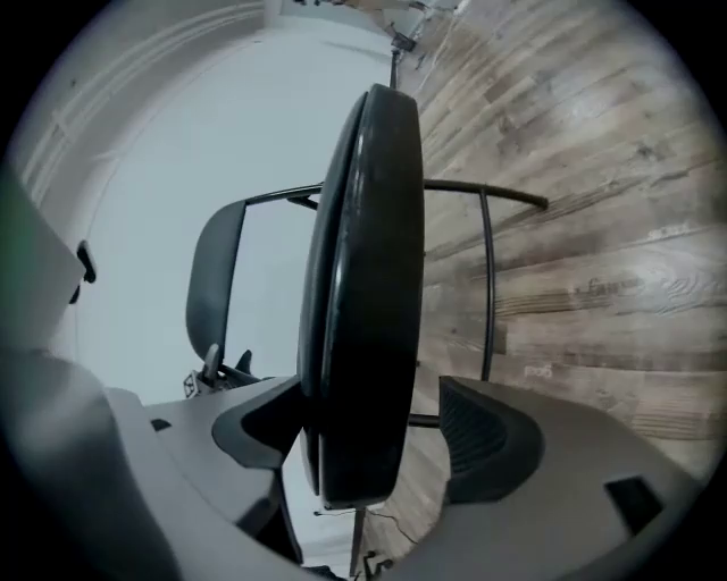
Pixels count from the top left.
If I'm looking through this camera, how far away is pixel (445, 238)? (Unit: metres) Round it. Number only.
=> 0.53
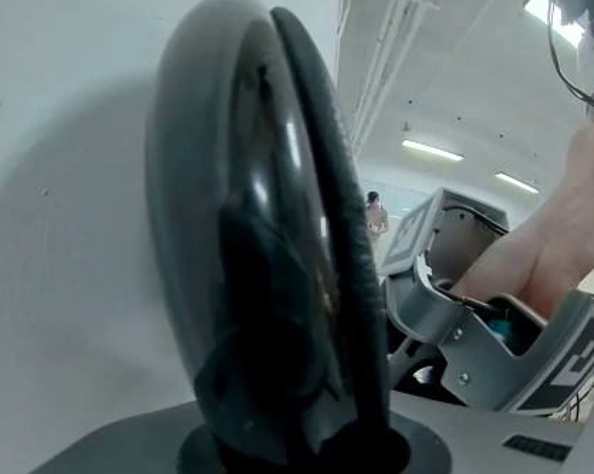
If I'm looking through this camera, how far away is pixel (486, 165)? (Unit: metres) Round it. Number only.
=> 3.62
